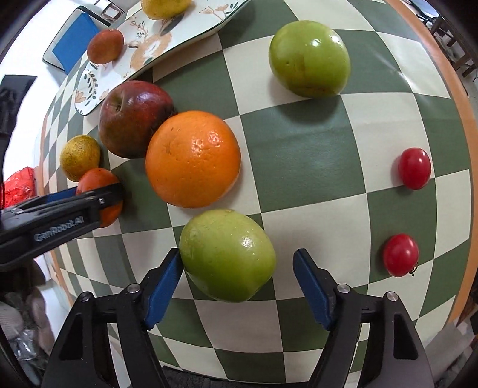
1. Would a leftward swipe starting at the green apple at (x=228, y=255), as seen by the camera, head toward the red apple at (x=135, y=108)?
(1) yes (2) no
1
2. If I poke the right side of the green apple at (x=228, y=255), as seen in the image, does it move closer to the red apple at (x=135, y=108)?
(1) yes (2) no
1
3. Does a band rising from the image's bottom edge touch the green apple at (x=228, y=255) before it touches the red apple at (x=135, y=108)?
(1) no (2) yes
2
